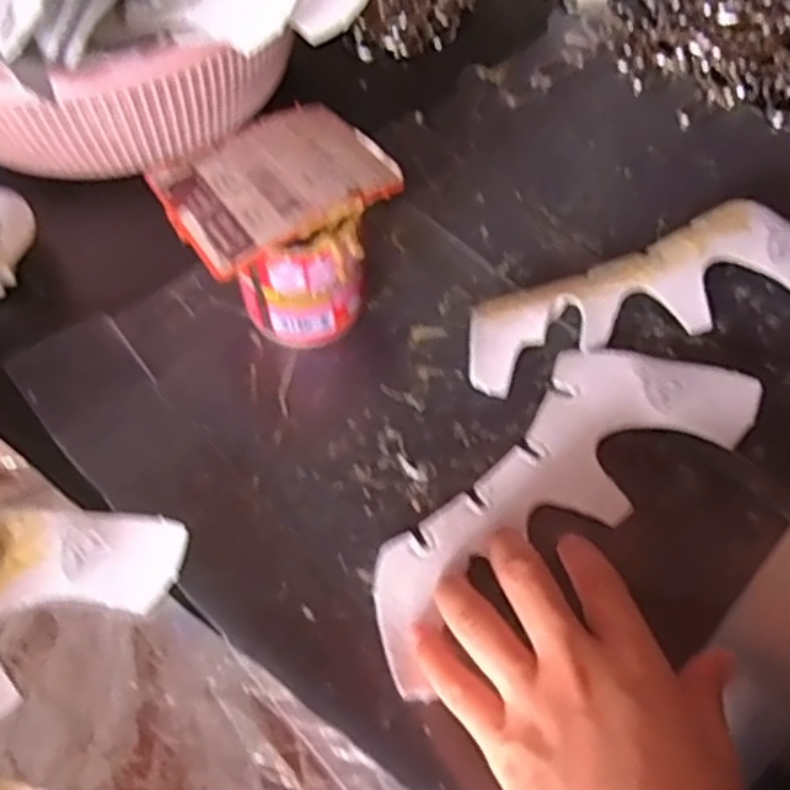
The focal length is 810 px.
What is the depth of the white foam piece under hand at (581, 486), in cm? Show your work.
Edge pixels: (394, 687), (758, 380)
True size ≈ 21.7 cm
Apparent size = √((758 − 394)² + (687 − 380)²) = 476 px
Distance = focal length × true size ÷ apparent size = 810 × 21.7 ÷ 476 = 36.9 cm
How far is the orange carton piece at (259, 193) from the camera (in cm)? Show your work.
Edge pixels: (177, 235), (369, 137)
True size ≈ 10.1 cm
Apparent size = √((369 − 177)² + (235 − 137)²) = 216 px
Distance = focal length × true size ÷ apparent size = 810 × 10.1 ÷ 216 = 37.9 cm
